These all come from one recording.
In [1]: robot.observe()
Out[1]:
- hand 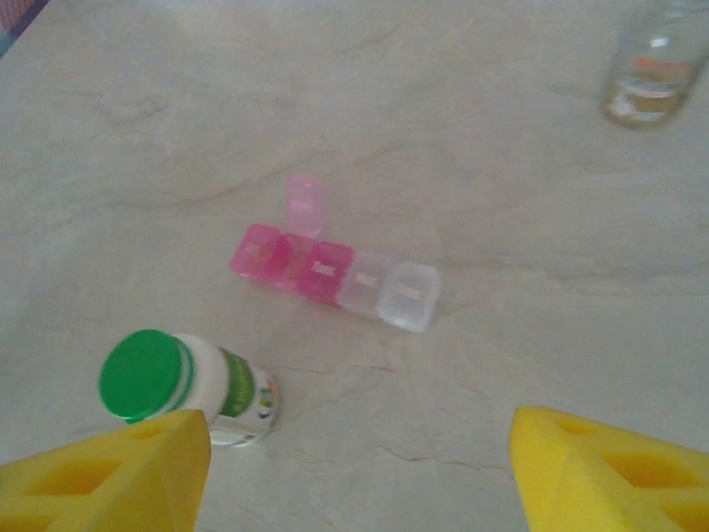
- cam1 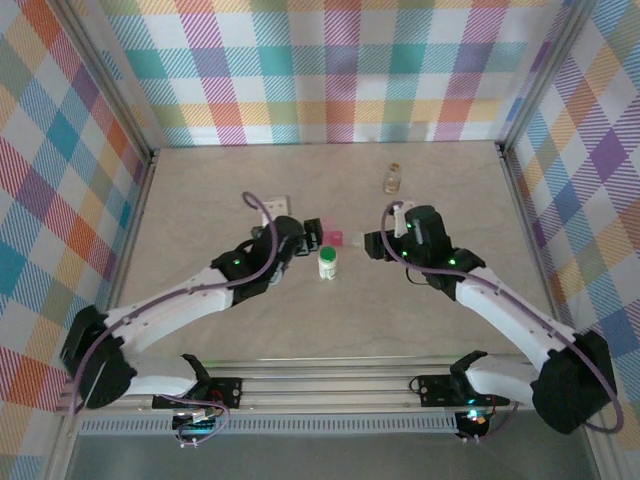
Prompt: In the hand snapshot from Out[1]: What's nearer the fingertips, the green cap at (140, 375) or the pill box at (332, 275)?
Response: green cap

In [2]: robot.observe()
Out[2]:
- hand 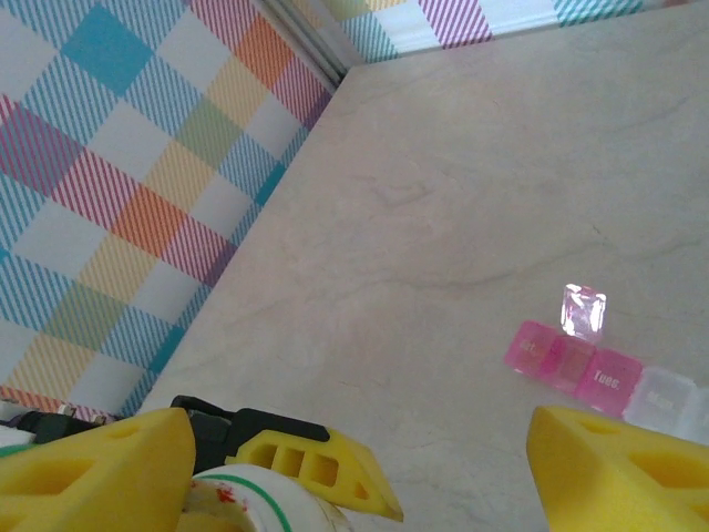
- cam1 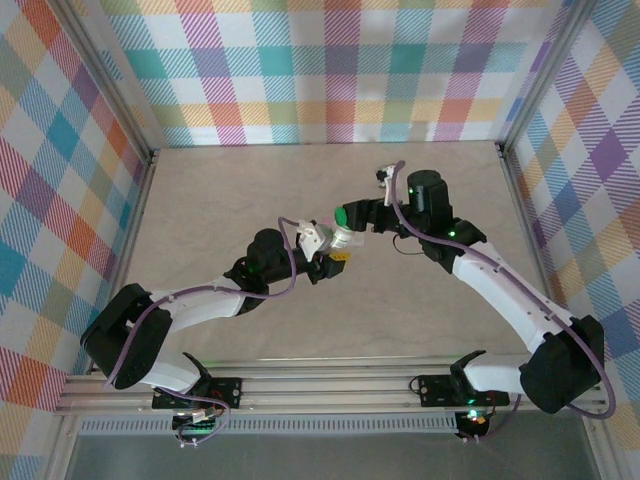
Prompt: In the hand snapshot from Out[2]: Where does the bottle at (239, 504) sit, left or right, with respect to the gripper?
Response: left

